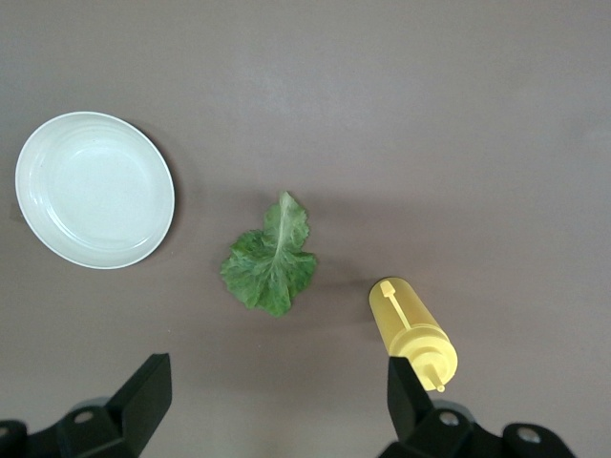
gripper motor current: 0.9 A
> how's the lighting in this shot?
soft and a bit dim
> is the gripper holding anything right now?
no, nothing is gripped
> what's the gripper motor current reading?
the gripper motor current is 0.9 A.
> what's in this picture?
a white plate, a green leaf and a yellow squeeze bottle lie on a plain greyish surface, with two black gripper fingers at the bottom edge.
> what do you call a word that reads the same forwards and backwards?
it's called a palindrome.
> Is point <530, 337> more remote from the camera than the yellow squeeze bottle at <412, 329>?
Yes.
